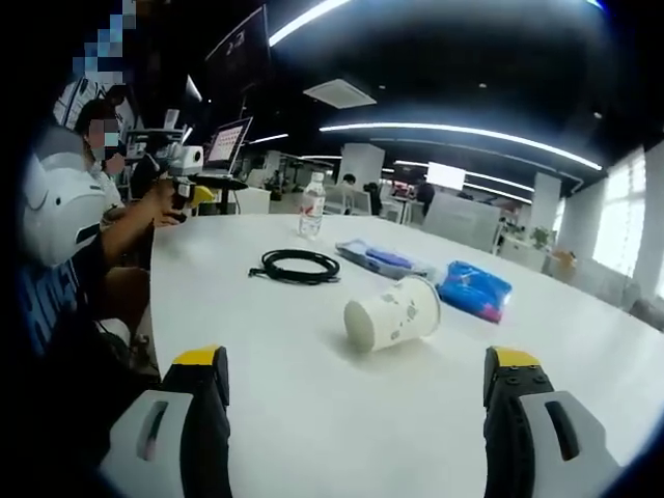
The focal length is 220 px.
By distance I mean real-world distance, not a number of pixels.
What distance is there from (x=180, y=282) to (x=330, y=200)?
11.875 ft

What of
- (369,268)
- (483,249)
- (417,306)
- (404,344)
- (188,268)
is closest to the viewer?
(417,306)

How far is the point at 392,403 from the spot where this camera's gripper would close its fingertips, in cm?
7.2

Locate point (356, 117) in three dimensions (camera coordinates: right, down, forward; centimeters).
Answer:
(10.3, -297.0, 418.9)

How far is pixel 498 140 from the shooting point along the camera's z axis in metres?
3.42

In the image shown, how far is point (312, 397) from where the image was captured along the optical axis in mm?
141

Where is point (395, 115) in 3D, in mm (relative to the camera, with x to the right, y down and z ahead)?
(879, -2744, 3729)

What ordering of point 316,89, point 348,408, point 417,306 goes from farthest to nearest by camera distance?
point 316,89 > point 417,306 > point 348,408

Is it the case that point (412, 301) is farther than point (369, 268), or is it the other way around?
point (369, 268)

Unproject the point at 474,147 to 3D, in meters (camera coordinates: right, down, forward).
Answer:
(2.884, -2.475, 4.173)

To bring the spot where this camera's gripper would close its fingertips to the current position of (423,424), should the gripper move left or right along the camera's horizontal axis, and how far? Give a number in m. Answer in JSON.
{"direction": "right", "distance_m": 0.044}

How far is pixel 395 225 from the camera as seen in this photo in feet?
3.78

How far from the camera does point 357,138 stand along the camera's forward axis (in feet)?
16.42

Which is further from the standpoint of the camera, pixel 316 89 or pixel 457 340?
pixel 316 89

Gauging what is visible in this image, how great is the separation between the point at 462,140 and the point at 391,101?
2011mm

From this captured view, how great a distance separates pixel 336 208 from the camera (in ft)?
11.94

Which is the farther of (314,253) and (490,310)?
(314,253)

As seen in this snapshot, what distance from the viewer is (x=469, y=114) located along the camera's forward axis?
2.83 metres

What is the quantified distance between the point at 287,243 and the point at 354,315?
1.143 feet

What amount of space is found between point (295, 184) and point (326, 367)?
5626 millimetres

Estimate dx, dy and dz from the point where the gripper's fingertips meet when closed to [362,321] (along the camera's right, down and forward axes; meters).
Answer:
(-0.001, 0.006, 0.065)

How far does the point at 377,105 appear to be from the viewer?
346.7cm

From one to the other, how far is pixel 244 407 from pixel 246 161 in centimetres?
604.7

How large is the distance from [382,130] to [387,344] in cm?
534.4

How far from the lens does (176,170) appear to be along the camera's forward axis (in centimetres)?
31.7

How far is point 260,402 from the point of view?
125 mm

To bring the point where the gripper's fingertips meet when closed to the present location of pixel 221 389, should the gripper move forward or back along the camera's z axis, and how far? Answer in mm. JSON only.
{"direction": "back", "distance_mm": 57}
